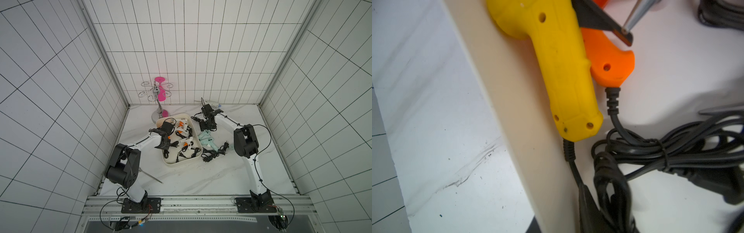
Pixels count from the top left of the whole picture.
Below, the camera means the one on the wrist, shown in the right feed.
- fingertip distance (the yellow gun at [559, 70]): 7.8 cm.
